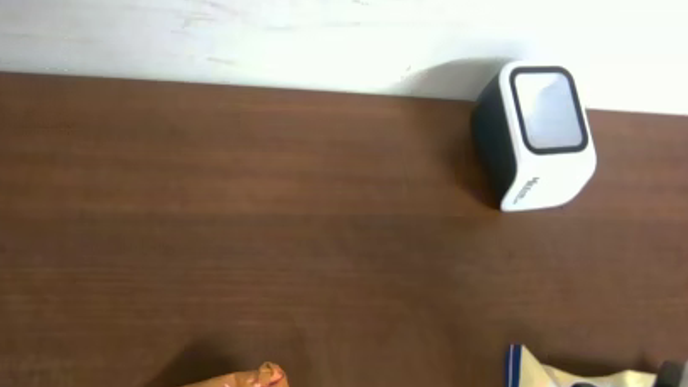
Depth-wise, which is further back, the spot at pixel 416,225 or the spot at pixel 242,289?
the spot at pixel 416,225
What depth would a depth sensor at the camera report for the spot at pixel 310,63?
551mm
What's the 3D distance the spot at pixel 230,174 to the spot at pixel 310,63?
144mm
Straight-line distance, the spot at pixel 288,163 to the spot at pixel 404,223?
122mm
